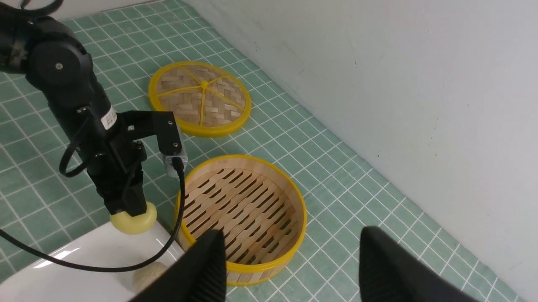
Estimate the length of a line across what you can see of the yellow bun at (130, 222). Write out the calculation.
Actual span ≈ 5.5 cm
Edge pixels: (116, 228), (156, 212)
Span in pixels = √((156 − 116)² + (228 − 212)²) = 43 px
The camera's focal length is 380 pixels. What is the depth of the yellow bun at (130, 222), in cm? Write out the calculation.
Distance = focal length × actual span ÷ span in pixels = 380 × 5.5 ÷ 43 = 48.6 cm
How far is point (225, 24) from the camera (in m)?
1.058
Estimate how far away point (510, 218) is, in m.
0.729
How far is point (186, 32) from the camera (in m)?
1.049
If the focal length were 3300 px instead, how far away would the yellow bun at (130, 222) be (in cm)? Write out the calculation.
Distance = focal length × actual span ÷ span in pixels = 3300 × 5.5 ÷ 43 = 422.1 cm
